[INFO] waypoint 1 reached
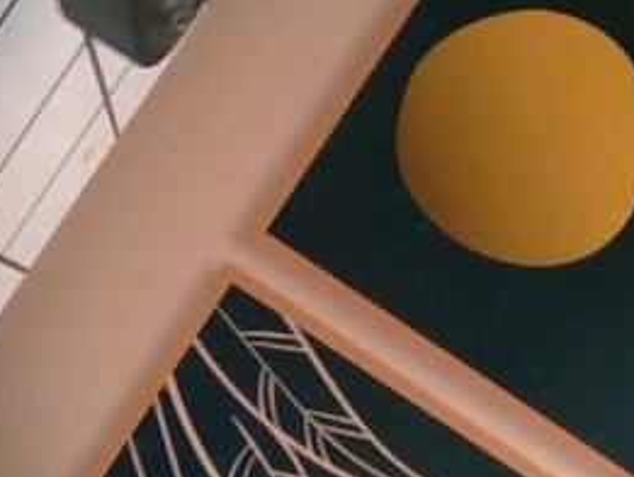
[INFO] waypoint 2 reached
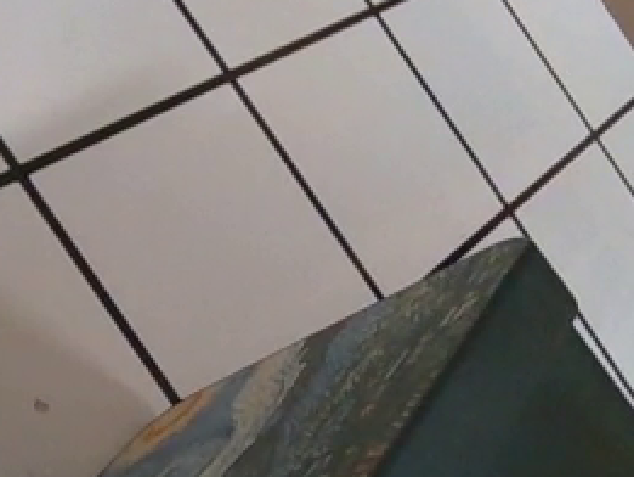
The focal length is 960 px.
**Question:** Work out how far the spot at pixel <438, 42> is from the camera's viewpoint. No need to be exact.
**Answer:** 0.44 m

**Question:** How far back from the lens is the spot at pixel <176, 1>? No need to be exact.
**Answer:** 0.34 m

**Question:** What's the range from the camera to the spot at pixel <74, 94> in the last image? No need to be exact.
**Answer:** 0.29 m

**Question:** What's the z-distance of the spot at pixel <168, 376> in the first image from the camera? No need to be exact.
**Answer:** 0.65 m

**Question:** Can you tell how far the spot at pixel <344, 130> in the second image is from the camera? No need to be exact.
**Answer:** 0.37 m

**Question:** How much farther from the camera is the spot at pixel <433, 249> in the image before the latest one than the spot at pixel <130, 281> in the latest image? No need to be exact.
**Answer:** 0.41 m

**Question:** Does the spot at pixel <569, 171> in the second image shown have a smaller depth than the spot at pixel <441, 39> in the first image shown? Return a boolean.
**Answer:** True

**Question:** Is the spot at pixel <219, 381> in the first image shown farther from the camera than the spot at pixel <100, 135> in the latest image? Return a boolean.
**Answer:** True

